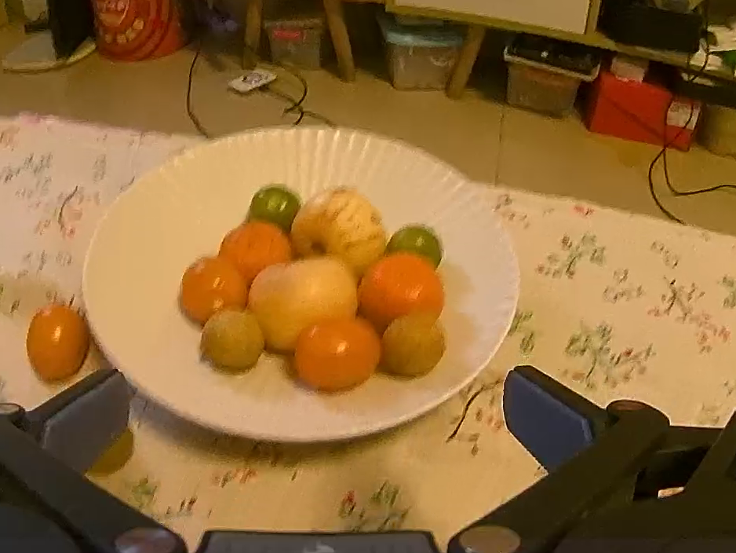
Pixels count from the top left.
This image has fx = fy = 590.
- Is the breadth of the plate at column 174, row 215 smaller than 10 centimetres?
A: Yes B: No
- B
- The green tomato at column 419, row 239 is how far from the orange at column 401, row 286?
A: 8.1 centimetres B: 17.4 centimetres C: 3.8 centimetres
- C
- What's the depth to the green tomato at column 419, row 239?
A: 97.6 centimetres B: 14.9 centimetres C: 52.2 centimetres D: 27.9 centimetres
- D
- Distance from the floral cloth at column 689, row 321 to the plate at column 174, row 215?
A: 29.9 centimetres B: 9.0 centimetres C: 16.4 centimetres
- A
